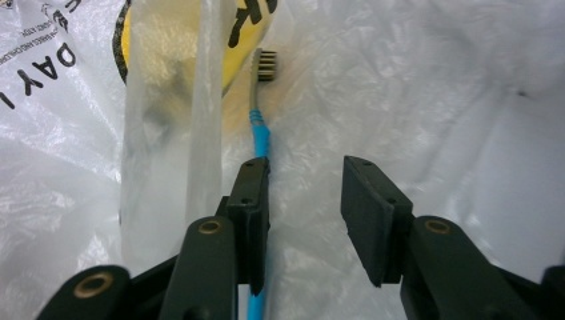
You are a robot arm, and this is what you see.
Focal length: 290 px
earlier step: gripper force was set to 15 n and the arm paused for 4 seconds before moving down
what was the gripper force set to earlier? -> 15 n
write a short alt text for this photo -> open gripper jaws above a toothbrush on crinkled plastic.
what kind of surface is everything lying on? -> crinkly, see-through plastic
I wonder if the spot at (x=481, y=135) is further away from the camera than the spot at (x=397, y=58). Format: JSON -> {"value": false}
Estimate the camera's range to the spot at (x=292, y=148). (Unit: millimetres) Format: JSON -> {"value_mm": 183}
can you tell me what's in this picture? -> a robot gripper's two dark jaws are open over a toothbrush with a blue handle, lying on crinkly see-through plastic with some black lettering and a yellow patch.
How far is the blue-handled toothbrush @ (x=261, y=136) from me, looking through this camera? (Unit: millimetres) Format: JSON -> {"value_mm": 183}
